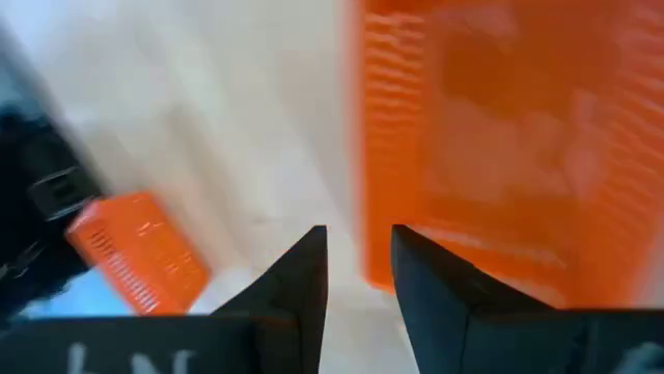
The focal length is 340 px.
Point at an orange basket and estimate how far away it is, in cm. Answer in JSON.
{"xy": [122, 235], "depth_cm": 33.5}
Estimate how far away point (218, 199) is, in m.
0.31
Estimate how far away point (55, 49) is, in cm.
34.8
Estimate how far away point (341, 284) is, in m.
0.28
